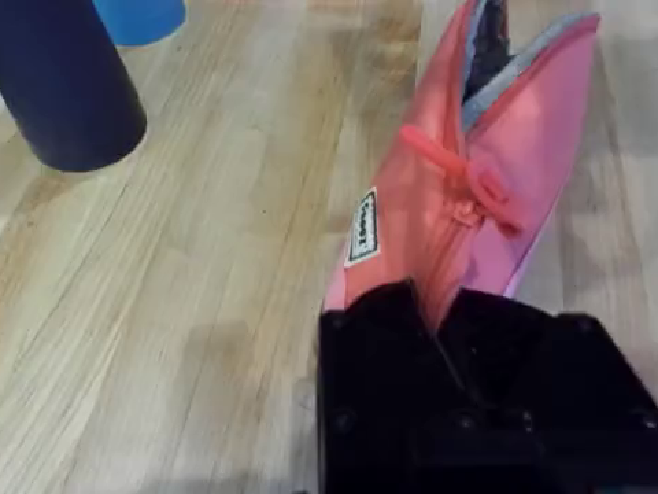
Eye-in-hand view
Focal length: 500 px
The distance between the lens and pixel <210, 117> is 0.34 m.
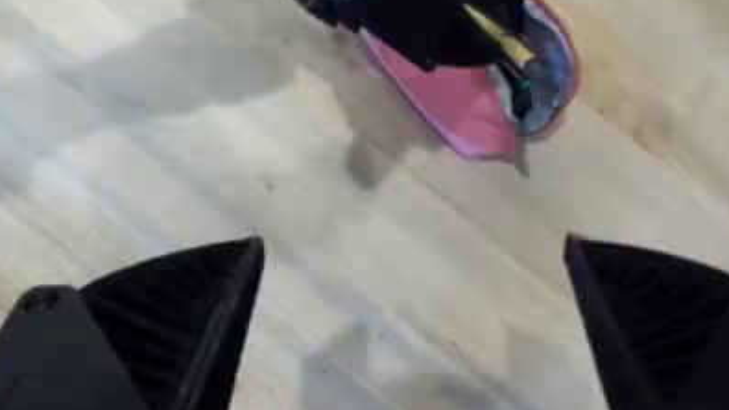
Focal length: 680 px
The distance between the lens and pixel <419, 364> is 0.50 m.
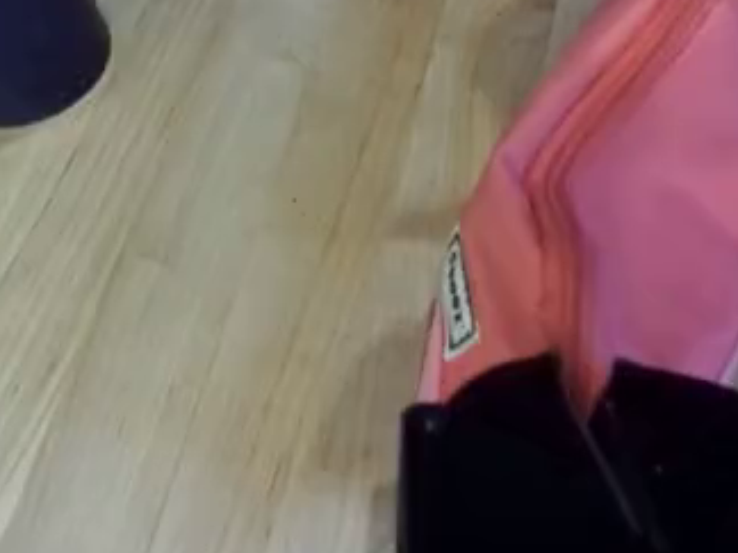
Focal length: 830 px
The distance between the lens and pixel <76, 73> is 0.33 m.
